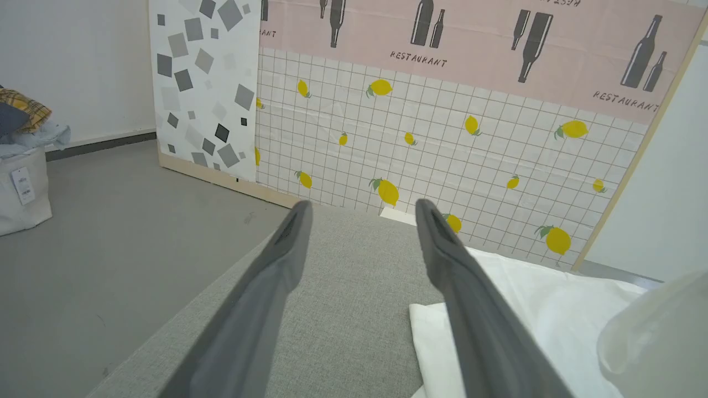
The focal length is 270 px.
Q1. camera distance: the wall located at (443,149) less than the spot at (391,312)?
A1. No

